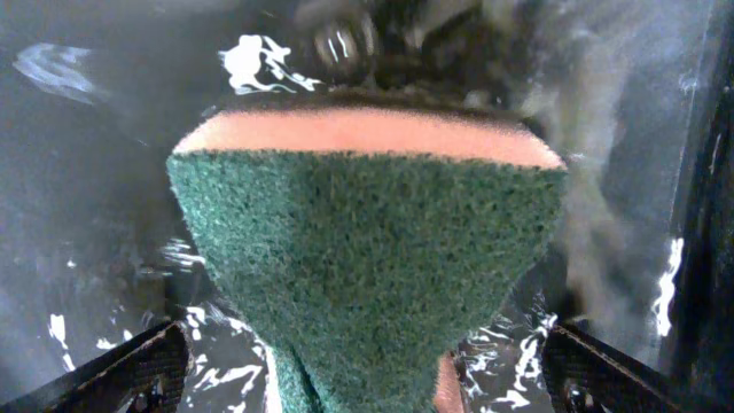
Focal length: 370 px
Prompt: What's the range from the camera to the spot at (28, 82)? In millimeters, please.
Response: 68 millimeters from the camera.

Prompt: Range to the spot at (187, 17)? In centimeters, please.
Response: It's about 6.4 centimeters away.

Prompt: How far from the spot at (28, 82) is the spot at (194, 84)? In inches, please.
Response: Straight line: 1.2 inches.

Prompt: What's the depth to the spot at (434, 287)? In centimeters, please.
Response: I'd estimate 6.1 centimeters.

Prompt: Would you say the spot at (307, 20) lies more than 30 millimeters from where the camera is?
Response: yes

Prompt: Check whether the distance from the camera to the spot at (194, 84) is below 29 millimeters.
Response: no

